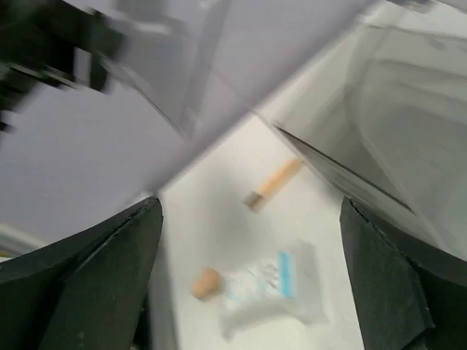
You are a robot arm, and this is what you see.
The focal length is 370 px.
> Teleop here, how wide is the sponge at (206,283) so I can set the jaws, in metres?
0.040m
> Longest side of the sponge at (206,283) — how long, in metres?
0.056m
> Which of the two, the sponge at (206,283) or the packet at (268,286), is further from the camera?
the sponge
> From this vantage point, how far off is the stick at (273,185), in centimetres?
64.4cm
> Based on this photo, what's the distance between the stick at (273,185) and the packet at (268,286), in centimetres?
19.9cm
